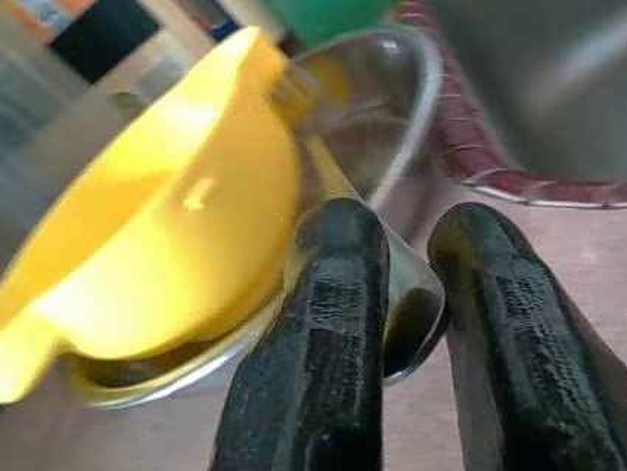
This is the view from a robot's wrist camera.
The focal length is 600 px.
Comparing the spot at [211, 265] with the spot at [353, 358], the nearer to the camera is the spot at [353, 358].
